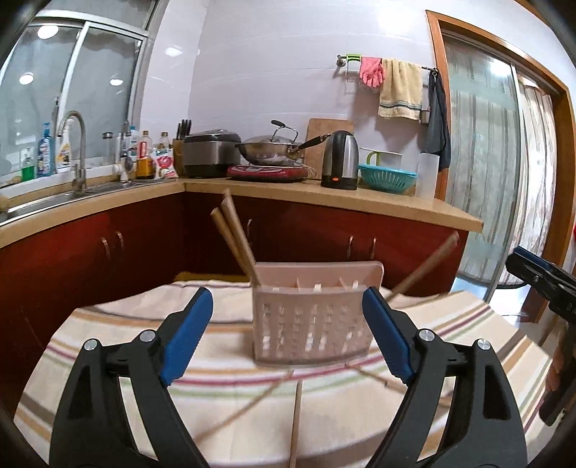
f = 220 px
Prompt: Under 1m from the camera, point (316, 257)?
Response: Yes.

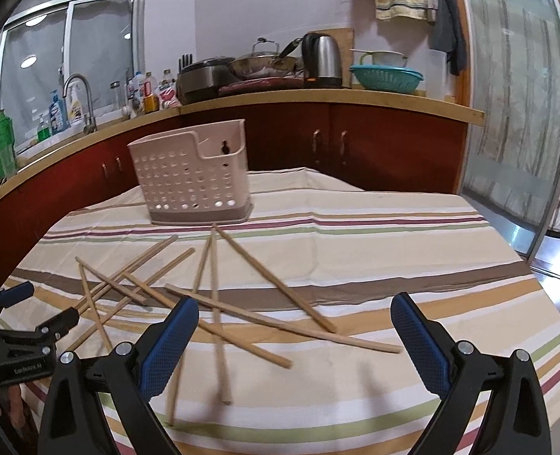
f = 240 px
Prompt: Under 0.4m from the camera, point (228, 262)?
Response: Yes.

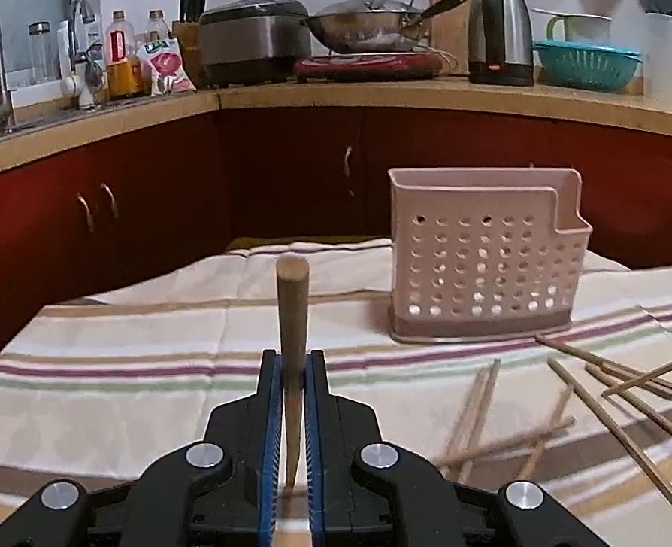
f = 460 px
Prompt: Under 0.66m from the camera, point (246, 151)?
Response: No.

